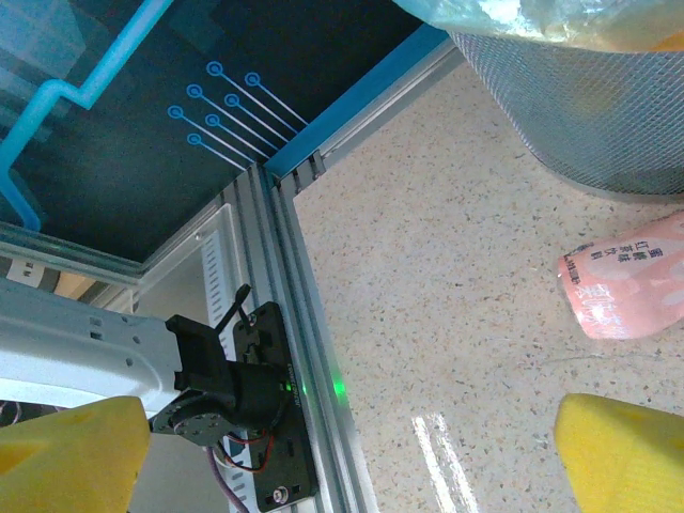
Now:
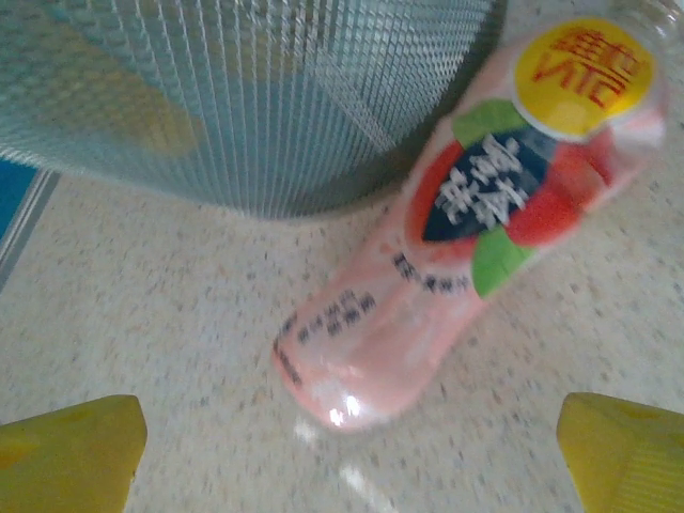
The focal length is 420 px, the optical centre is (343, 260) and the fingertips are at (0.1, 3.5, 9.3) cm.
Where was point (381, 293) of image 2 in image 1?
[671, 249]
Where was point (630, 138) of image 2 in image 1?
out of view
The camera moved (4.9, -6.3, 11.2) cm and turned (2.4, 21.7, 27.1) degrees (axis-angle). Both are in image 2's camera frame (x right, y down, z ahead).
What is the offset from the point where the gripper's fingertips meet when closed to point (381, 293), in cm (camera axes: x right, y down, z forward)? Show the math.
Match in image 1: (671, 249)
Lens distortion: small
Corrected for the turn = (671, 249) rotated by (-2.4, -21.7, -27.1) degrees = (441, 178)
Parallax in y = 178 - 293 = -115 px
Pixels from centre = 178 - 260 = -82 px
Depth = (focal length * move down - pixels from centre * move ahead) / parallax = (420 * (-6.3) - (-82) * 11.2) / (-115) = (-2646 - (-918.4)) / (-115) = -1727.6 / (-115) = 15.0 cm
Right of the camera = (x - centre x) * depth / focal length = (381 - 343) * 15.0 / 420 = 1.4 cm
Down from the camera = (y - centre y) * depth / focal length = (293 - 260) * 15.0 / 420 = 1.2 cm
Offset = (right, down, depth) - fingertips = (1.4, 1.2, 15.0) - (0.1, 3.5, 9.3) = (1.3, -2.3, 5.7) cm
Between the fingers? no
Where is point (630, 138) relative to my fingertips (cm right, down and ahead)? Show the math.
Match in image 1: out of view, so can't triangulate
Depth: about 13.2 cm
Right of the camera = (x - centre x) * depth / focal length = (630 - 343) * 13.2 / 420 = 9.0 cm
Down from the camera = (y - centre y) * depth / focal length = (138 - 260) * 13.2 / 420 = -3.8 cm
Offset = (right, down, depth) - fingertips = (9.0, -3.8, 13.2) - (0.1, 3.5, 9.3) = (8.9, -7.3, 3.9) cm
Between the fingers? no
